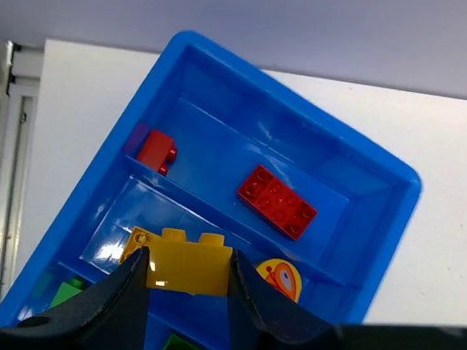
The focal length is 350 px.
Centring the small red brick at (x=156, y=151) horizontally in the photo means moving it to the right.
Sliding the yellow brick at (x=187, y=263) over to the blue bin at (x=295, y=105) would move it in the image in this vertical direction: up.
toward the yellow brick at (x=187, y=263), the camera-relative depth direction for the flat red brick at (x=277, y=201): closer
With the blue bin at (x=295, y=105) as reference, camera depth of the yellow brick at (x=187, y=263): closer.
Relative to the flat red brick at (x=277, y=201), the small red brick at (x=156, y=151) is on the left in the image.
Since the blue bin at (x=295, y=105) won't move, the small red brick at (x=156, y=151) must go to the right in the image to meet it.
